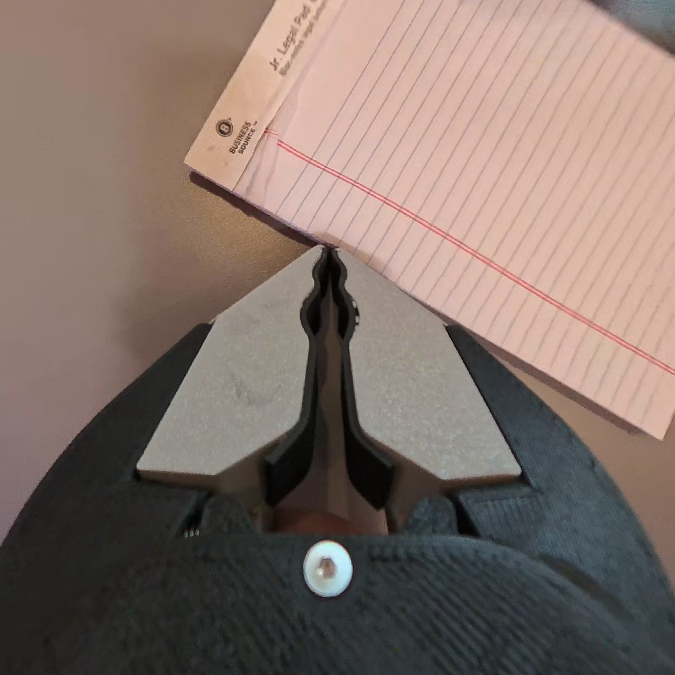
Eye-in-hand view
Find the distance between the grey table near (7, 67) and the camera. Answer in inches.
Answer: Around 5.7 inches.
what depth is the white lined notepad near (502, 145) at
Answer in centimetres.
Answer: Around 16.4 centimetres.
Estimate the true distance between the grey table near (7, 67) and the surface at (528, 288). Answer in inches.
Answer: Around 8.8 inches.
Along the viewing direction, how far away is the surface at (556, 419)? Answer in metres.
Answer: Around 0.077 metres.
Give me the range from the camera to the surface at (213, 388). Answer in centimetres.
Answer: Around 8.1 centimetres.
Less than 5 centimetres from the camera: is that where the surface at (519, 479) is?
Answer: No.
